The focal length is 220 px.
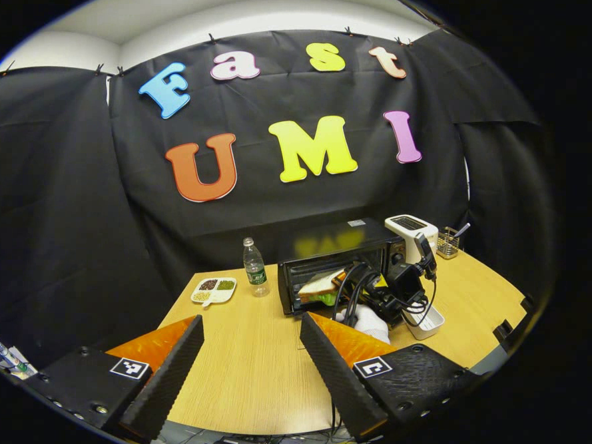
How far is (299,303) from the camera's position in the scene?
20.83 inches

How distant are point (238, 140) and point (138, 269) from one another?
0.767 m

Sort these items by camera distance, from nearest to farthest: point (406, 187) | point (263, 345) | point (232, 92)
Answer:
point (263, 345)
point (232, 92)
point (406, 187)

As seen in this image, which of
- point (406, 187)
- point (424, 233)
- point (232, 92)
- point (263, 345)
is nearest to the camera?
point (263, 345)

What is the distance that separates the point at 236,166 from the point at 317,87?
56.7 centimetres

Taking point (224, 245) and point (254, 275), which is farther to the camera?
point (224, 245)

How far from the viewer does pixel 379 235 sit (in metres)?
0.545

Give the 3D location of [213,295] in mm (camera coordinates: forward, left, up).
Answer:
(619, 262, -275)

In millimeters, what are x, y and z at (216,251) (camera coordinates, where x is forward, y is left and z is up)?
(859, 340, -144)

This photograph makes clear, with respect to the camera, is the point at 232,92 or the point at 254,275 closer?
the point at 254,275

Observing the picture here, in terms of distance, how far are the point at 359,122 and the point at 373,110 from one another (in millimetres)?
105

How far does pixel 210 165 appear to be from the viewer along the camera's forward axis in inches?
31.05

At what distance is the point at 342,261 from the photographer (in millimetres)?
503

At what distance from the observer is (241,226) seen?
849mm

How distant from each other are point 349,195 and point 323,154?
227 mm

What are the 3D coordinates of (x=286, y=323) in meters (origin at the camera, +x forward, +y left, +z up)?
(0.504, 0.014, -0.302)

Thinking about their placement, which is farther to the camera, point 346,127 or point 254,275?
point 346,127

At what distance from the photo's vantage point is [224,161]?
2.614 feet

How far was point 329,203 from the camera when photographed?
888 millimetres

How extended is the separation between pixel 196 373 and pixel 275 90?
1147 millimetres

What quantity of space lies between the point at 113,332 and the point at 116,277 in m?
0.276

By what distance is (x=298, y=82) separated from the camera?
768 mm

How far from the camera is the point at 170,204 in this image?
2.566 ft
